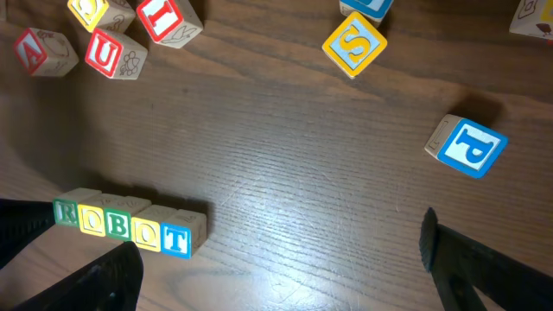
Which way and how far, horizontally and vertically, to line the fingers up with the red-lettered cube located at (116, 55), in mm? A rough figure will do.
Answer:
123 millimetres to the left and 51 millimetres up
How far do the fingertips need to slide left or right to match up with the yellow block located at (144, 228), in mm? A rough figure will do.
Answer:
116 millimetres to the left
If I'm looking through this camera, how far away is the yellow block located at (144, 228), in mm? A rough figure will do.
Answer:
248 millimetres
